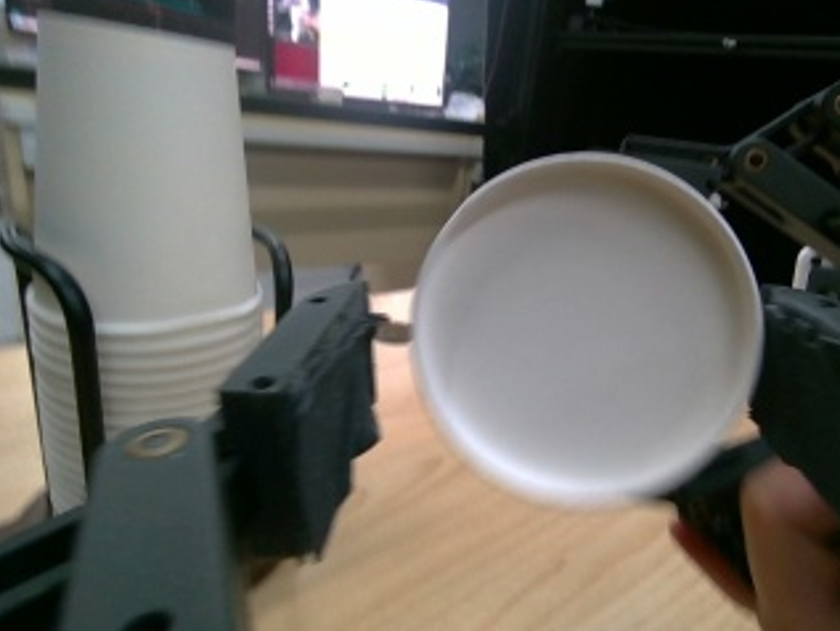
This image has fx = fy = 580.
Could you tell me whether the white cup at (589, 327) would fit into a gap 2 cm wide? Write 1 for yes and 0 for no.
0

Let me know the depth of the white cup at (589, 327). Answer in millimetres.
Approximately 90 mm

